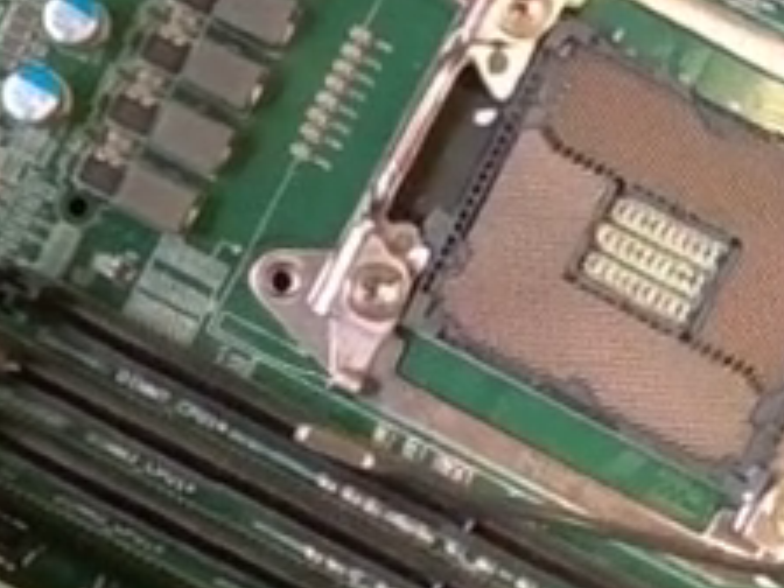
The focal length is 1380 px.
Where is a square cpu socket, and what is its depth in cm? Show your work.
Position in the image: (652, 260)
Opposite edges: (575, 409), (723, 114)
Apparent span = sqrt((723 - 575)^2 + (409 - 114)^2) = 330 px
Actual span: about 4.9 cm
Depth = focal length * actual span / apparent span = 1380 * 4.9 / 330 = 20.5 cm
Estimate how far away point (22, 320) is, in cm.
20.2
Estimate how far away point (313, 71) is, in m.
0.21
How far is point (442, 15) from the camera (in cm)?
20.7
